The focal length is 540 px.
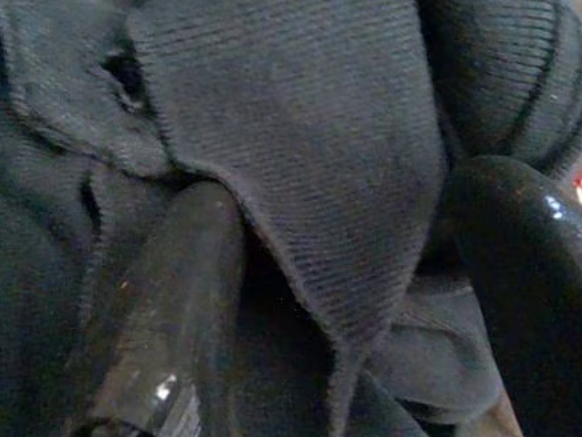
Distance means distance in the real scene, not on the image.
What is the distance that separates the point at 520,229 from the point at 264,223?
40 millimetres

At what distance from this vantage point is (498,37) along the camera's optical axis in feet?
0.317

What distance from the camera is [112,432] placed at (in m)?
0.054

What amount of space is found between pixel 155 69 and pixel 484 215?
0.058 meters

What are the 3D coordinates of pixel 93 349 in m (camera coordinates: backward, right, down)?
(-0.060, -0.022, 0.015)

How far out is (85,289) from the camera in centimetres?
8.9

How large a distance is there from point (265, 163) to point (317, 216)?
0.013 meters

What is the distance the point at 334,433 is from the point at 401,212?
0.134 ft

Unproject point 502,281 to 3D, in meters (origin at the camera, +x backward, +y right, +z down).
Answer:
(-0.081, 0.031, 0.009)

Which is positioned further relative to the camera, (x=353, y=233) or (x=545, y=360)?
(x=353, y=233)

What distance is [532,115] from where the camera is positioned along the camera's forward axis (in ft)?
0.326

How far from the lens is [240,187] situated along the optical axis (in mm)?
92

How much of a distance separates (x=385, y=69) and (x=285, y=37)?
20 millimetres

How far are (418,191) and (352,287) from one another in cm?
2.2

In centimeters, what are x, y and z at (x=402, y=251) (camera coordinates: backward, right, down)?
(-9.9, 2.0, 0.6)

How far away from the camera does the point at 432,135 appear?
104 mm

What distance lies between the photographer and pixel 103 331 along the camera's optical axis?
61mm

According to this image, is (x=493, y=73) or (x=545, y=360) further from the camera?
(x=493, y=73)

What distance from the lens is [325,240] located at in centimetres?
9.7

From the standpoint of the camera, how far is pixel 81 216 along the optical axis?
0.091 m
